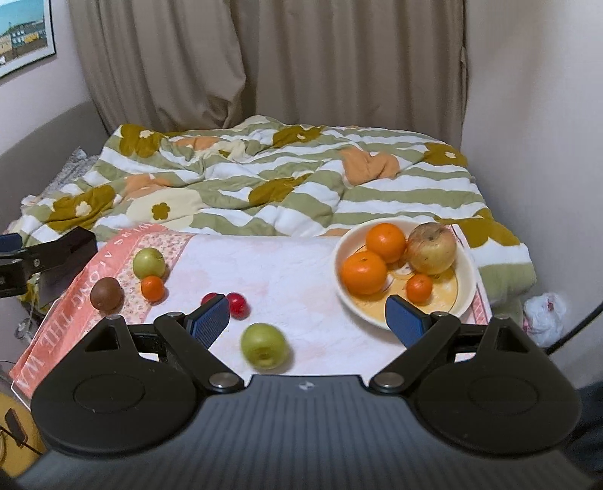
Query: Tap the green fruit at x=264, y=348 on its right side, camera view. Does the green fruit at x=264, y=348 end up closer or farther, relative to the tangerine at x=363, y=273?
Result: farther
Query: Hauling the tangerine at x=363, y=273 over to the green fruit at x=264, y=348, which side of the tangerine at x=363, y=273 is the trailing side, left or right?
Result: right
